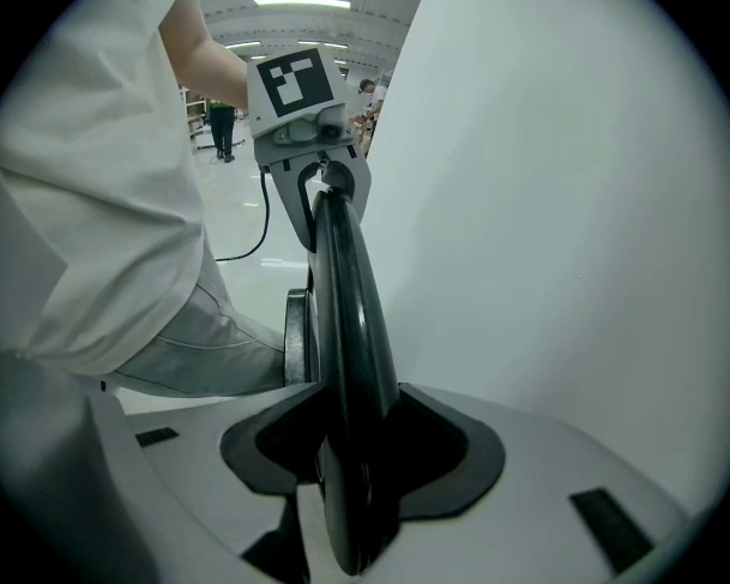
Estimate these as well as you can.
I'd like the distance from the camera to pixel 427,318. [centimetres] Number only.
33.5
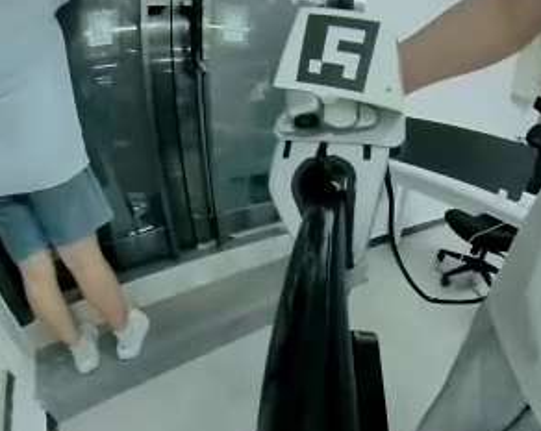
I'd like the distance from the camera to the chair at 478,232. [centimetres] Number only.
146.1
